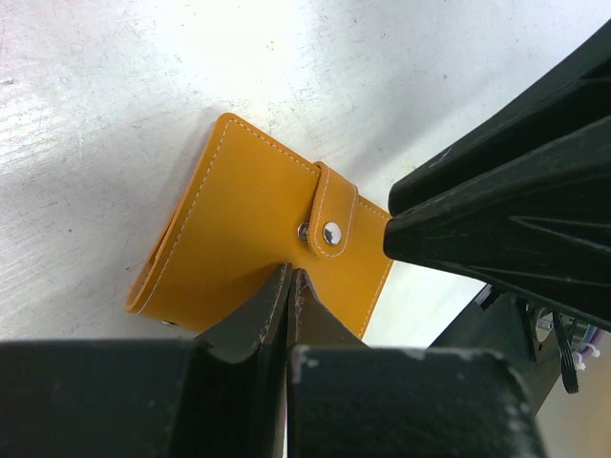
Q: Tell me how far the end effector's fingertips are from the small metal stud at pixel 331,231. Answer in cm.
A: Approximately 2.4 cm
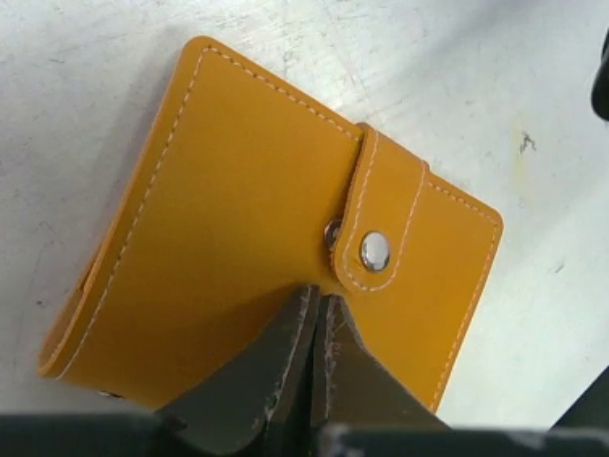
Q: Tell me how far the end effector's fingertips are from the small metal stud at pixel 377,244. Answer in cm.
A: Approximately 2.1 cm
